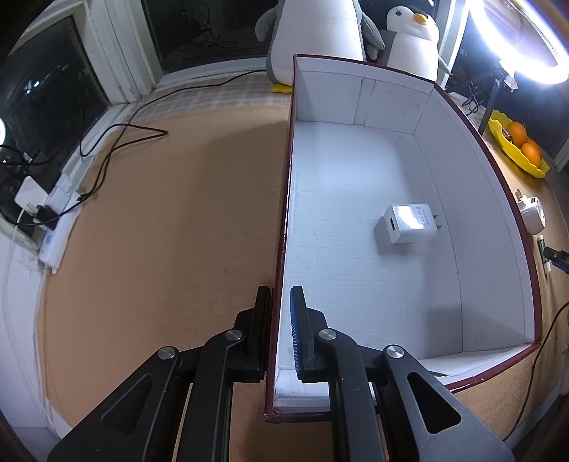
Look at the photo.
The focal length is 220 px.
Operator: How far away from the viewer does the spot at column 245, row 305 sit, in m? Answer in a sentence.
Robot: The spot at column 245, row 305 lies at roughly 0.178 m from the camera.
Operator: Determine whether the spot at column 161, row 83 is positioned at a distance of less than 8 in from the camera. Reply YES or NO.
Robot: NO
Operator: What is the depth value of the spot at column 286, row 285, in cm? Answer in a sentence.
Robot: Looking through the camera, the spot at column 286, row 285 is about 18.3 cm away.
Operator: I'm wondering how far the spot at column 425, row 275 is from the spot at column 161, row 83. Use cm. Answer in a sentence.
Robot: The straight-line distance between the spot at column 161, row 83 and the spot at column 425, row 275 is 64.4 cm.
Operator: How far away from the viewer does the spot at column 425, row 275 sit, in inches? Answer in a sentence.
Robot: The spot at column 425, row 275 appears at a camera distance of 7.1 in.
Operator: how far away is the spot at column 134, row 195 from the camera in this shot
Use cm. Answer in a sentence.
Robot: The spot at column 134, row 195 appears at a camera distance of 23.8 cm.
